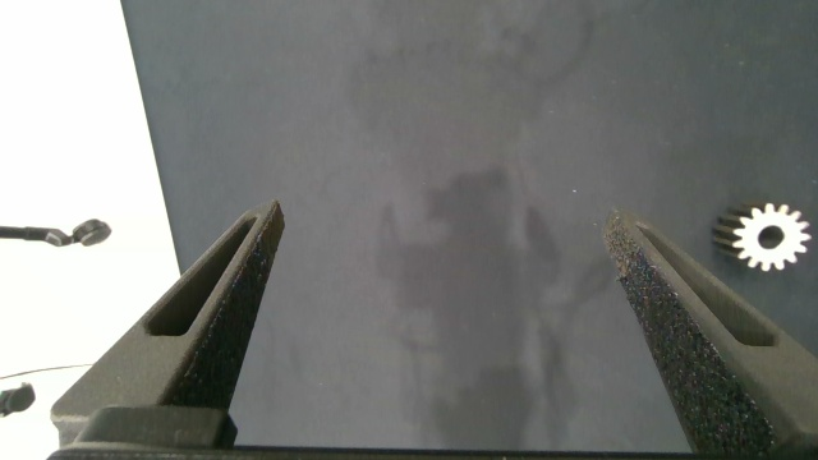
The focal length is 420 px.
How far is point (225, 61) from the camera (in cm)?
31.8
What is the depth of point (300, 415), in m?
0.355
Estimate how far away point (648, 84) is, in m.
0.277
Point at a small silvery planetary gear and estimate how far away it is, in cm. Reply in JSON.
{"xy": [759, 234], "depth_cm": 26.6}
